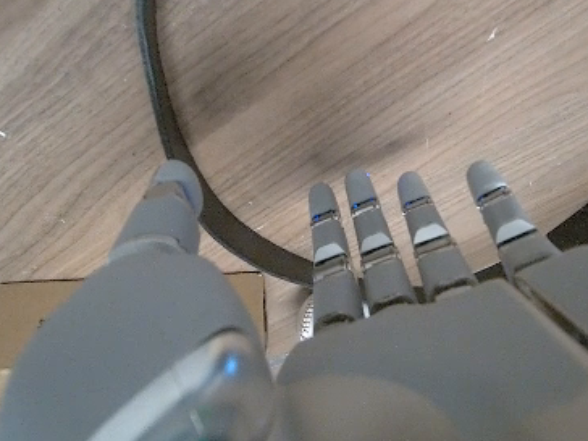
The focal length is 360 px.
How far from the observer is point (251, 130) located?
0.698 feet

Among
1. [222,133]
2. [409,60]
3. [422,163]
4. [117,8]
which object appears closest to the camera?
[117,8]

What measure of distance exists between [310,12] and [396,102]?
0.071m

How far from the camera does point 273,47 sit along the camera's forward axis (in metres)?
0.181

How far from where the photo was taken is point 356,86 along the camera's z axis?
20.0 centimetres

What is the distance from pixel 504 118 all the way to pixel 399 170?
0.233 ft

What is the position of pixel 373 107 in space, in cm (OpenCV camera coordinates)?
(4.8, -6.2, 21.0)

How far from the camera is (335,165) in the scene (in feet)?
0.776

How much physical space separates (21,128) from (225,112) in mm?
109

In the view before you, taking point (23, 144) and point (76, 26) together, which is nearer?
point (76, 26)

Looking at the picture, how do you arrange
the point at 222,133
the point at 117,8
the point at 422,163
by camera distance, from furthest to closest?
the point at 422,163 → the point at 222,133 → the point at 117,8

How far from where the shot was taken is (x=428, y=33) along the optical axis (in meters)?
0.183

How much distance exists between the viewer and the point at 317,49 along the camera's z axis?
0.184m

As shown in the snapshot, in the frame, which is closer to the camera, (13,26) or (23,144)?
(13,26)

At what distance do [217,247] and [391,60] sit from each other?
6.87 inches

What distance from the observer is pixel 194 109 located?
200 millimetres

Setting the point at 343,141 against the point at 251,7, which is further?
the point at 343,141

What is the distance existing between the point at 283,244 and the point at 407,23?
0.549 feet

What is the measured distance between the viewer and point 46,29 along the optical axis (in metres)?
0.167

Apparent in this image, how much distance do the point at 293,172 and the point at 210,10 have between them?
10.0 cm

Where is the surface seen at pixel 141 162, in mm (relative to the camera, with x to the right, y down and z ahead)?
(-92, -33, 222)

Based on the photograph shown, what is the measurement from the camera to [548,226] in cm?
30.7

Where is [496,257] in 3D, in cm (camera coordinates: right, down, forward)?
(19.0, 3.2, 32.9)
